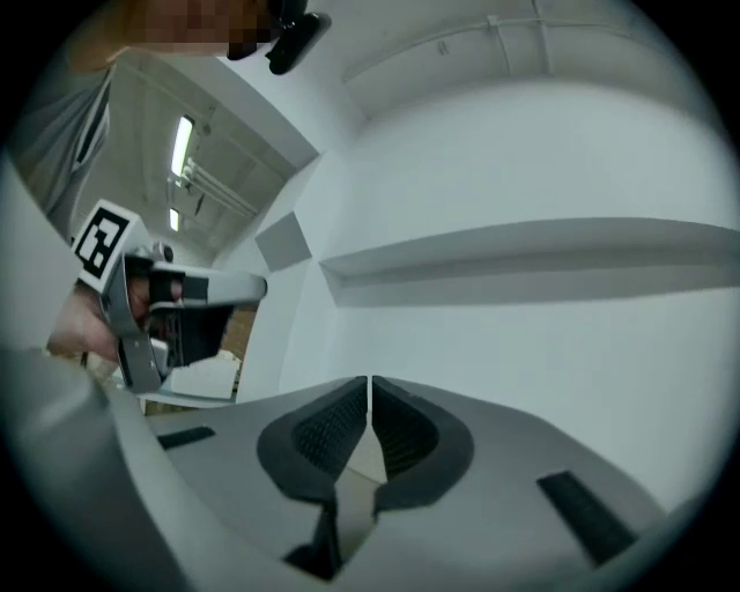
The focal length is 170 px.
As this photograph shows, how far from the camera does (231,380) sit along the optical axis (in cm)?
68.1

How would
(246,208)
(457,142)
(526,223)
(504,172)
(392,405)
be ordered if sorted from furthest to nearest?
(246,208) → (457,142) → (504,172) → (526,223) → (392,405)

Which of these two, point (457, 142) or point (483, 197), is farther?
point (457, 142)

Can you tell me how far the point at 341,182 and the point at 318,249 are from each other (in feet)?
1.442

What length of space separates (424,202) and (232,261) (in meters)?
2.483

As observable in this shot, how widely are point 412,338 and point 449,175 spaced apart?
1.802 feet

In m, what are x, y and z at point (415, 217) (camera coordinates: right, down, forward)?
(0.138, -0.229, 0.489)

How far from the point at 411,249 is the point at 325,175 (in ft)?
1.956

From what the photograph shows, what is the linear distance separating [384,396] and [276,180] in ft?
9.039

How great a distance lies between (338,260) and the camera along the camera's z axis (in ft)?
2.144

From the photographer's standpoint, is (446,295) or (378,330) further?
(378,330)

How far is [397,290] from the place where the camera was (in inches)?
24.71

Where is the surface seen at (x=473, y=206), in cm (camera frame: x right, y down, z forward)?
(27.6, -23.4, 39.6)

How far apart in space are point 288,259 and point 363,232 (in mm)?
387

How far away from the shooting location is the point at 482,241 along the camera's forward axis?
41.4 centimetres

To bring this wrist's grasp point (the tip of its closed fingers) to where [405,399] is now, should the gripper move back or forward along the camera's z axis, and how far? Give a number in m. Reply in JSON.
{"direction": "back", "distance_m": 0.029}

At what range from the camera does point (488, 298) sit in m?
0.447

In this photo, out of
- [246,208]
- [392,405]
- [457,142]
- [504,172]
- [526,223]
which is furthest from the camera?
[246,208]

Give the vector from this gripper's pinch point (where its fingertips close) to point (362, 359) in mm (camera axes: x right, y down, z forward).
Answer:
(-19, 181, 499)

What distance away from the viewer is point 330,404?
7.5 centimetres

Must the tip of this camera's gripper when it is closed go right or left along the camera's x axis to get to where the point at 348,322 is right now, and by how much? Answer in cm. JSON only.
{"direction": "left", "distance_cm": 7.9}

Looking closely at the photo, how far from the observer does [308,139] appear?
0.729 m

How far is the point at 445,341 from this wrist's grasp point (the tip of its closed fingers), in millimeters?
442

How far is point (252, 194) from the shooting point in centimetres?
219.8

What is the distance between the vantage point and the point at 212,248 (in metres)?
3.542

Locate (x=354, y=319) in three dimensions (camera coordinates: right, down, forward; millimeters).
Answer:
(-61, 102, 688)

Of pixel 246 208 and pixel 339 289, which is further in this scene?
pixel 246 208
